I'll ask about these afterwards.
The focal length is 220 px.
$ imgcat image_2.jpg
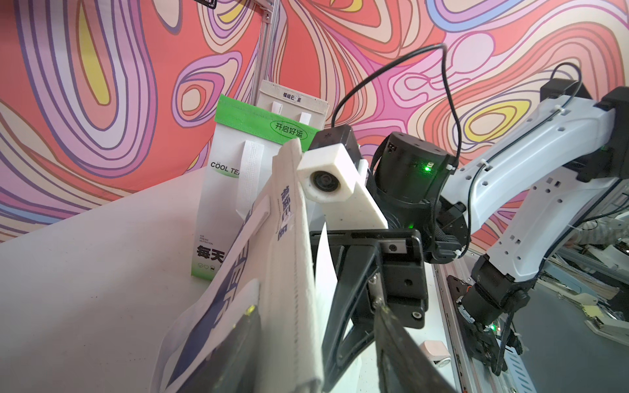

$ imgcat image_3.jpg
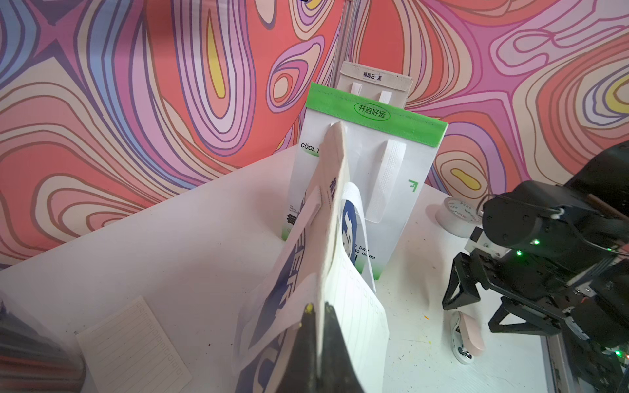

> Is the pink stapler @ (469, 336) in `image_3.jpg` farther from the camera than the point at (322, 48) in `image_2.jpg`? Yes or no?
No.
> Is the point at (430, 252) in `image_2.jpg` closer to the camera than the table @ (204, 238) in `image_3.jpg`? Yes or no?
Yes.
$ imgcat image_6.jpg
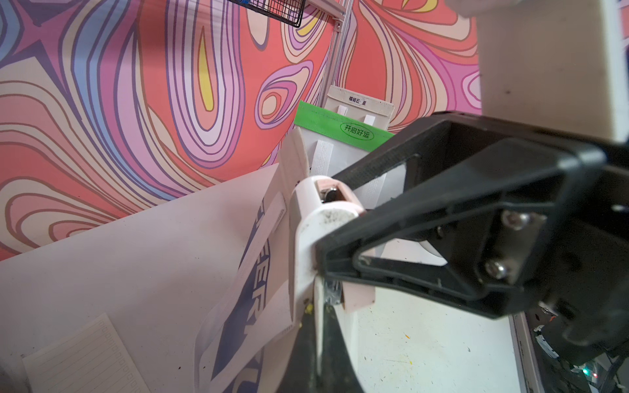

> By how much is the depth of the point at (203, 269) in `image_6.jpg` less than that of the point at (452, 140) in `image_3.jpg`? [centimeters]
29.7 cm.
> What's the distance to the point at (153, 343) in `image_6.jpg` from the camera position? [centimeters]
Approx. 28.1 cm.
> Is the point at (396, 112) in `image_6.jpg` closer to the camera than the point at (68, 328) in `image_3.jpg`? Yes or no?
No.
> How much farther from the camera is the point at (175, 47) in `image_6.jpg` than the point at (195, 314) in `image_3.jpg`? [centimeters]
8.7 cm.
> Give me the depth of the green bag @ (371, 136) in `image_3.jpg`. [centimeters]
Approx. 31.7 cm.
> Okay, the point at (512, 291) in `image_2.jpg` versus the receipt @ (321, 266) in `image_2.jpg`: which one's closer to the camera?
The receipt @ (321, 266) in `image_2.jpg`.
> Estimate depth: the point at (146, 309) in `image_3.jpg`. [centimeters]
Approx. 31.0 cm.
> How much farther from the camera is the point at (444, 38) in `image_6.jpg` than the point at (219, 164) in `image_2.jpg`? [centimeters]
29.7 cm.
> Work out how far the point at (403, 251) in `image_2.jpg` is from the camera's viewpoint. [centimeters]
Approx. 17.1 cm.
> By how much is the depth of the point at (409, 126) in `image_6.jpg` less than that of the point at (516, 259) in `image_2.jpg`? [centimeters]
25.6 cm.
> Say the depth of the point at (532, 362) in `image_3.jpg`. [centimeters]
Approx. 34.5 cm.
